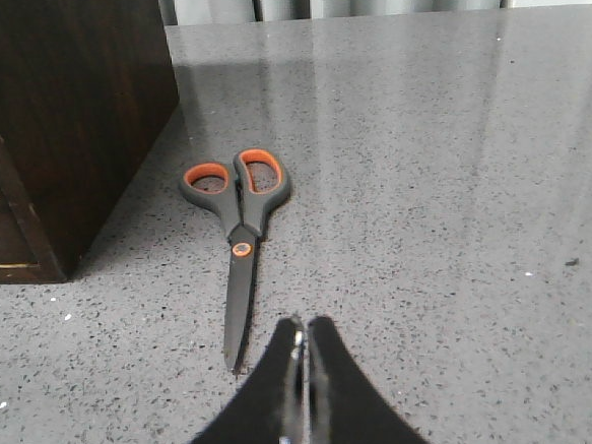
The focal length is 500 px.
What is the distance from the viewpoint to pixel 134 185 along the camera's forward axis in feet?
1.23

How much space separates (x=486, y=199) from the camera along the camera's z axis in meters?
0.34

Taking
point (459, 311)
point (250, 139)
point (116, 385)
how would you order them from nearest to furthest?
point (116, 385)
point (459, 311)
point (250, 139)

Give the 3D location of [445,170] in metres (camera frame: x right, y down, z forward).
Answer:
(0.111, -0.039, 0.368)

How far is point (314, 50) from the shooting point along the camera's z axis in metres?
0.59

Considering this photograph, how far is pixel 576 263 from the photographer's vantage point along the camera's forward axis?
281 mm

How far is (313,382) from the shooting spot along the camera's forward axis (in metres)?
0.09

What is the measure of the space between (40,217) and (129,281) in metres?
0.06

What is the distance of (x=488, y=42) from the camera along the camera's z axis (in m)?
0.57

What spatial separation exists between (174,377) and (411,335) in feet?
0.39

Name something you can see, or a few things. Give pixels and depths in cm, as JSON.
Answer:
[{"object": "cabinet", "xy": [59, 118], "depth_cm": 28.5}, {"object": "tabletop", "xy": [464, 188], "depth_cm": 34.8}]

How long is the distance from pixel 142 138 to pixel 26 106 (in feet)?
0.48

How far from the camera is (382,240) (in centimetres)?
30.9

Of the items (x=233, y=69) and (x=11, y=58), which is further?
(x=233, y=69)

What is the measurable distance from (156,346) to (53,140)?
12.7 centimetres

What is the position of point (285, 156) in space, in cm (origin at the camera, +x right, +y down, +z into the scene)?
(-0.8, -5.2, 39.9)

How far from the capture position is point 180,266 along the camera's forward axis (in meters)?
0.30

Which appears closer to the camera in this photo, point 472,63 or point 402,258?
point 402,258
